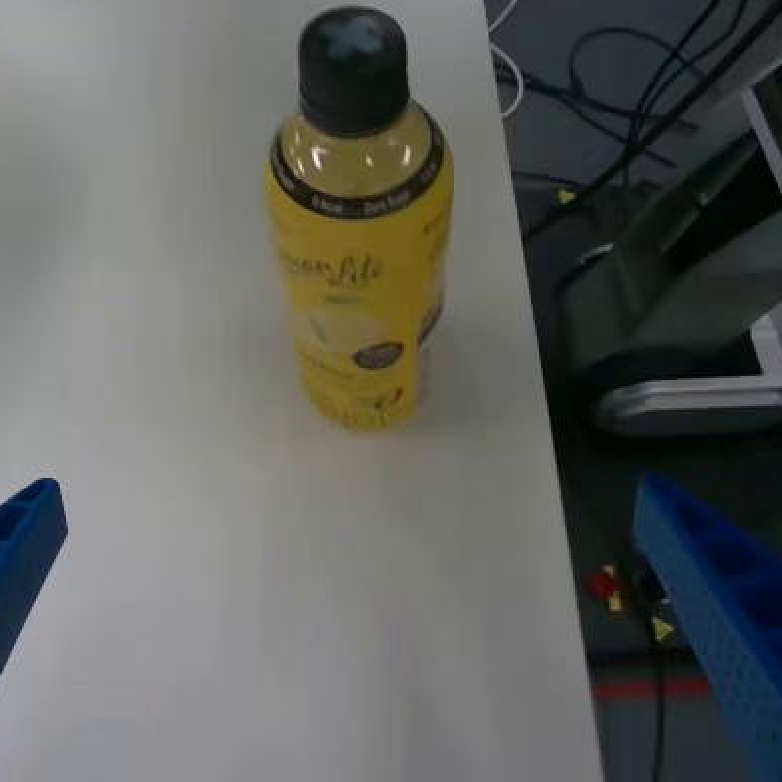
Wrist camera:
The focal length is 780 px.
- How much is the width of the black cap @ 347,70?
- The black cap @ 347,70 is roughly 1.1 inches across.
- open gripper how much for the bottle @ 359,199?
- The true width of the bottle @ 359,199 is 2.3 inches.
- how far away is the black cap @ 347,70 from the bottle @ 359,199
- Measured in 3D, the distance from the bottle @ 359,199 to the black cap @ 347,70 is 1.6 inches.
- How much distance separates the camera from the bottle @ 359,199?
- The estimated depth of the bottle @ 359,199 from the camera is 9.1 inches.
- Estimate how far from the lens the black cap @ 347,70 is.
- The black cap @ 347,70 lies at roughly 8.1 inches from the camera.
